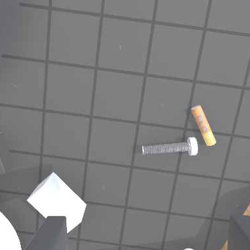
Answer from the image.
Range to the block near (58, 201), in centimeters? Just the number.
24.8
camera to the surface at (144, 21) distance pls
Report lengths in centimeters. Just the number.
24.3
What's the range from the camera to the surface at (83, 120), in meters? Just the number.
0.265
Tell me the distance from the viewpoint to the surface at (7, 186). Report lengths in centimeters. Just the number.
28.4
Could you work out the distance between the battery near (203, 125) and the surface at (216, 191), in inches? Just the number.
3.3
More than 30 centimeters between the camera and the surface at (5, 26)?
No
